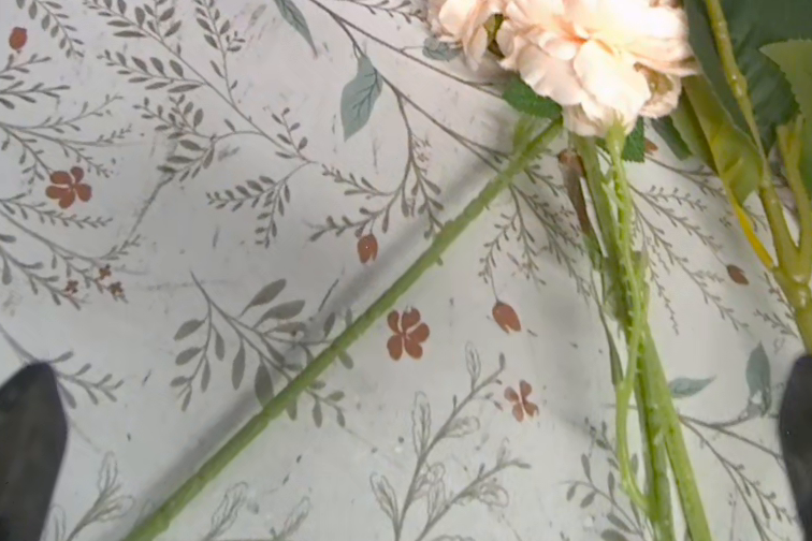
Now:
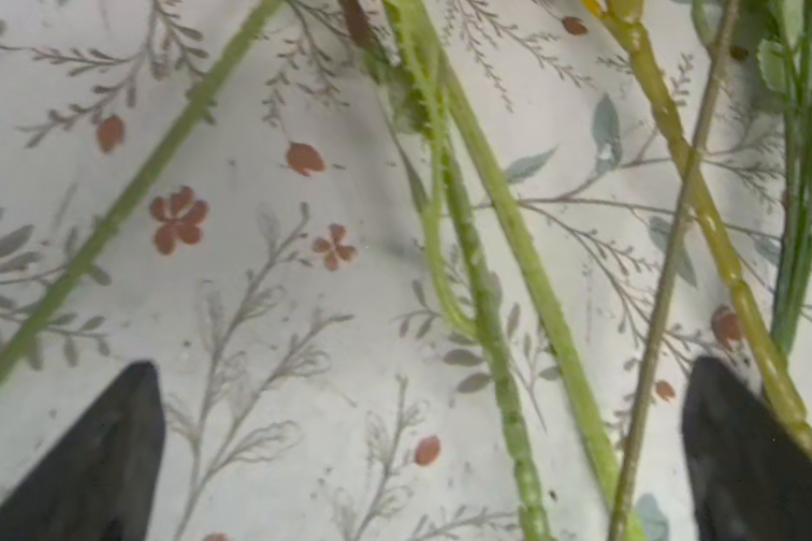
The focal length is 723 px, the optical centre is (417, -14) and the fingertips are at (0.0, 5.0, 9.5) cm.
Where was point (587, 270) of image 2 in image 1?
[732, 500]
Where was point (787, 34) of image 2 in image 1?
out of view
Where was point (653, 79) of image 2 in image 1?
out of view
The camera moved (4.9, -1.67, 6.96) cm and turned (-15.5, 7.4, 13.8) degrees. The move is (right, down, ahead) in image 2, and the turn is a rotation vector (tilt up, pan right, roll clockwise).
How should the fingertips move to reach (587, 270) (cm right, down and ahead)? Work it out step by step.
Same point in image 1: (732, 500)
Lens distortion: small, but non-square pixels can throw off triangulation
Depth by eye ≈ 22.7 cm
Right of the camera ≈ 5.3 cm
Down from the camera ≈ 8.3 cm
Offset = (right, down, depth) - fingertips = (5.3, 8.3, 22.7) - (0.0, 5.0, 9.5) = (5.3, 3.3, 13.2) cm
Between the fingers? no
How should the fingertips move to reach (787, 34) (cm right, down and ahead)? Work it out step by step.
Same point in image 1: out of view, so can't triangulate
Depth by eye ≈ 24.7 cm
Right of the camera ≈ 12.7 cm
Down from the camera ≈ 1.5 cm
Offset = (right, down, depth) - fingertips = (12.7, 1.5, 24.7) - (0.0, 5.0, 9.5) = (12.7, -3.5, 15.2) cm
Between the fingers? no
